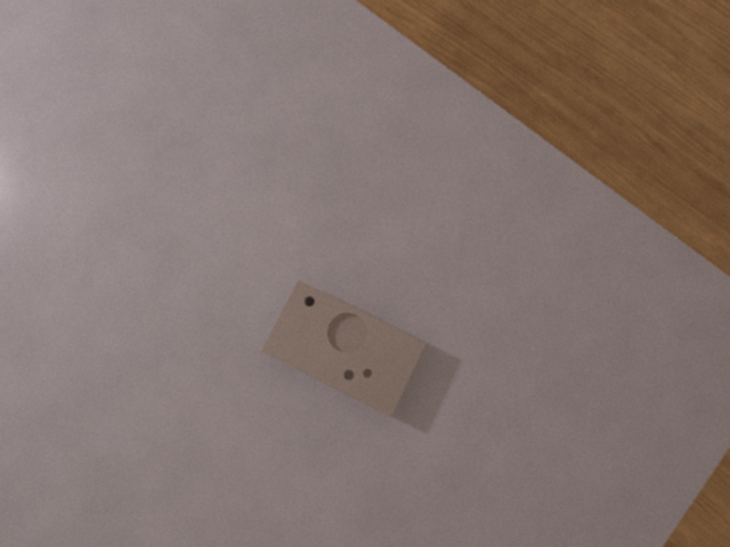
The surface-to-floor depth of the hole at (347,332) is 0.5 centimetres.
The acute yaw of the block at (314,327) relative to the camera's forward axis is 68°.
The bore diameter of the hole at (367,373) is 0.8 centimetres.
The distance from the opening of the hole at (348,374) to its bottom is 0.6 centimetres.
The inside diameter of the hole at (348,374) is 1.0 centimetres.
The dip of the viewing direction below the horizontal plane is 81°.
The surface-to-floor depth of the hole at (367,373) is 0.4 centimetres.
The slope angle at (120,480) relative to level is 0°.
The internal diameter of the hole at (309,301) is 1.0 centimetres.
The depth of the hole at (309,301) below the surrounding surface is 1.9 centimetres.
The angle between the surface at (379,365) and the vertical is 90°.
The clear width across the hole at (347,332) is 3.7 centimetres.
